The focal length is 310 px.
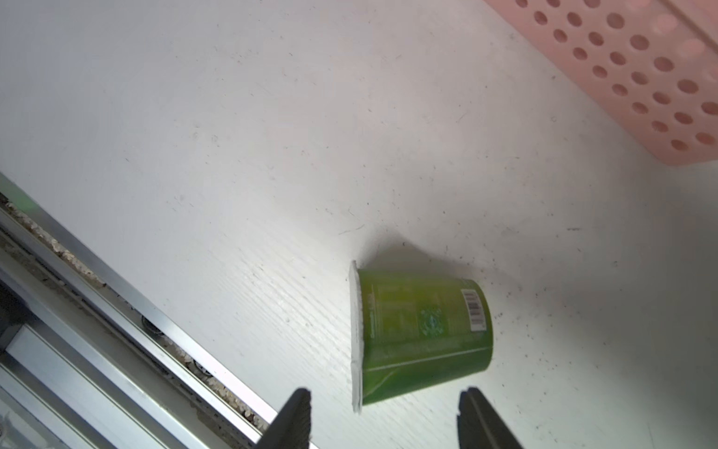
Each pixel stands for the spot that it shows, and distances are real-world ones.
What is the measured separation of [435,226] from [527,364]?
0.331 ft

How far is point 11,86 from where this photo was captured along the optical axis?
23.0 cm

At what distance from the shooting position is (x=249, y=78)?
0.213 metres

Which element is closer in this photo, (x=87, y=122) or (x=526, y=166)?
(x=526, y=166)

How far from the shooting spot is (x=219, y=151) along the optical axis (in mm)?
215

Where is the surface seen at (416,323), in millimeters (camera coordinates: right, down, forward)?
(27, 43, 145)

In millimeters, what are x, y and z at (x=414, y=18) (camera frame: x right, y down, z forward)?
(37, -125, 202)

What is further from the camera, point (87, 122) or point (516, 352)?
point (87, 122)

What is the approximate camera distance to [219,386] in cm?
22.4

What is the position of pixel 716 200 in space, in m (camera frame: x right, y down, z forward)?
(0.228, -0.014, 0.182)

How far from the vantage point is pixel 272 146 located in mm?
211

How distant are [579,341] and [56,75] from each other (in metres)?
0.381

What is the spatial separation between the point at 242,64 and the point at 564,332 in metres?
0.264

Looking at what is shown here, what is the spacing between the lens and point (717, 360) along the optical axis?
0.593 feet

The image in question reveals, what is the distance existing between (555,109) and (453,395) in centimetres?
18.4

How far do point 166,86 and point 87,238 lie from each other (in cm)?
10.8

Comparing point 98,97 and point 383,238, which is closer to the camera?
point 383,238

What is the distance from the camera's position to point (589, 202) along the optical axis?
190mm

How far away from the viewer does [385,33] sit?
0.669ft

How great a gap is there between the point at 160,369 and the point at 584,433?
28.3cm

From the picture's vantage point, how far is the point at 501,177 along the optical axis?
195 mm
